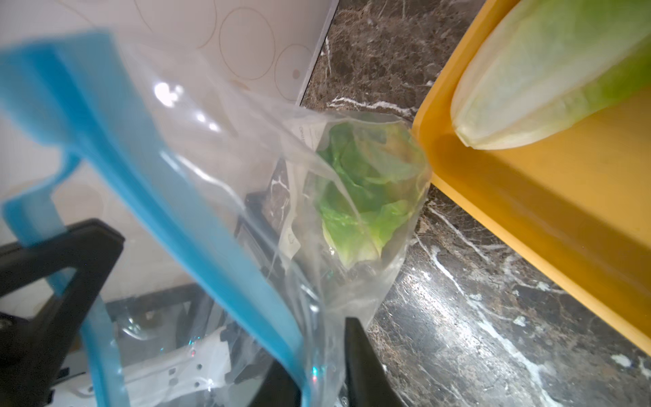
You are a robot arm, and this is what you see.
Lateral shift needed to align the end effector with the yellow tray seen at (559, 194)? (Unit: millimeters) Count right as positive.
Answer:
+213
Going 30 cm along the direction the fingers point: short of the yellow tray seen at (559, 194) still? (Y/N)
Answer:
N
